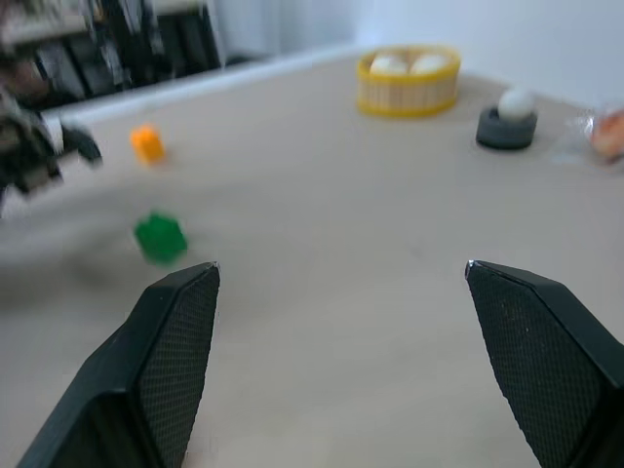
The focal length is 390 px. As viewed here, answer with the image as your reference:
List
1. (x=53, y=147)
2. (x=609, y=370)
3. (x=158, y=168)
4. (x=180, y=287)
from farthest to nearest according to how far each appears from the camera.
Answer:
(x=158, y=168)
(x=53, y=147)
(x=180, y=287)
(x=609, y=370)

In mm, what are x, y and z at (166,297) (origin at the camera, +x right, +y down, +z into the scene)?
(-27, 12, 73)

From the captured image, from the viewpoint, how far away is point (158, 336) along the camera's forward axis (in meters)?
0.064

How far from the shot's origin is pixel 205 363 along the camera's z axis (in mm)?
88

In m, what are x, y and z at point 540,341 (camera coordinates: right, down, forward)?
(0.043, 0.020, 0.070)

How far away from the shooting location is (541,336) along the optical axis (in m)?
0.070

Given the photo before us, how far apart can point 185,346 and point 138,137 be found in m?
0.513

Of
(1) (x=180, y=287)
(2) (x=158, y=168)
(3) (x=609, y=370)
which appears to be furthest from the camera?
(2) (x=158, y=168)

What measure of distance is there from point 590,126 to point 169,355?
534 millimetres

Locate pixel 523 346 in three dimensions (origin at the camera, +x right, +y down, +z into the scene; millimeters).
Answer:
(43, 22, 75)

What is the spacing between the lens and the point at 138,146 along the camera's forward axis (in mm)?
525

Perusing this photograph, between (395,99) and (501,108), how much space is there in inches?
6.23

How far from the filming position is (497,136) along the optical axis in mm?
438

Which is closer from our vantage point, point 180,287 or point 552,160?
point 180,287

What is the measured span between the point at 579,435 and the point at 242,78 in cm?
90.8

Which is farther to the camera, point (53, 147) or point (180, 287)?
point (53, 147)

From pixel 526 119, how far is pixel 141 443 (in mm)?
489

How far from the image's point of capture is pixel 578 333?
63 millimetres

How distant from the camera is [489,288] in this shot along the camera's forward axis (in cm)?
8.9

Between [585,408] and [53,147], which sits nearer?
[585,408]

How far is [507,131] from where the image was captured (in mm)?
431

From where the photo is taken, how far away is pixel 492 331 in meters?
0.089
